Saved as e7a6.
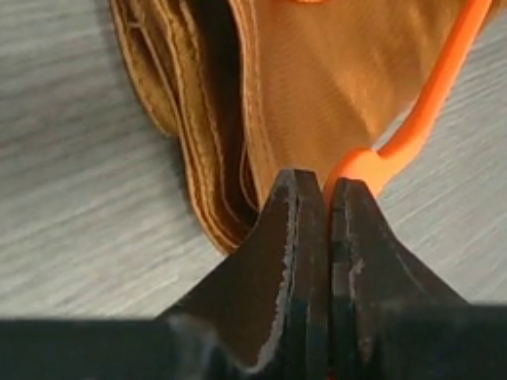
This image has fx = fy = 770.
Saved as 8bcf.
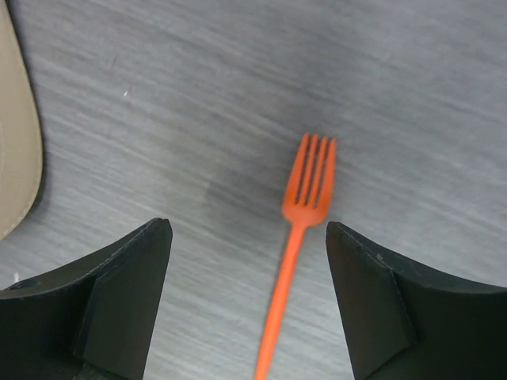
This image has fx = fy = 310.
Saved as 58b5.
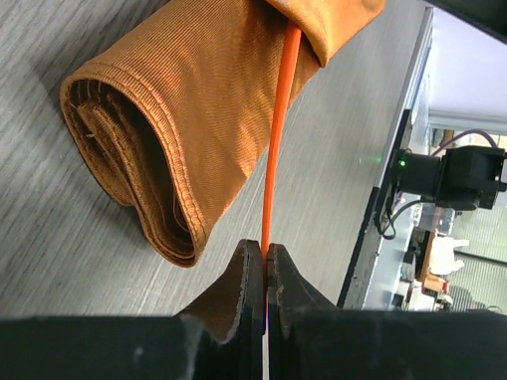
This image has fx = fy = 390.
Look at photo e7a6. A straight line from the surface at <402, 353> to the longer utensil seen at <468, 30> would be one hundred seventy-three millimetres long.
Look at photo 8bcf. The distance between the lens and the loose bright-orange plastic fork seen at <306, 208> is one hundred fifty-eight millimetres.
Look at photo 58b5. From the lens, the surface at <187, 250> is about one hundred forty-one millimetres away.
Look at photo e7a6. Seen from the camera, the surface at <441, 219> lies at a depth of two hundred eighty-seven millimetres.
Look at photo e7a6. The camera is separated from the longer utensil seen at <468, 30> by one hundred ninety-four millimetres.
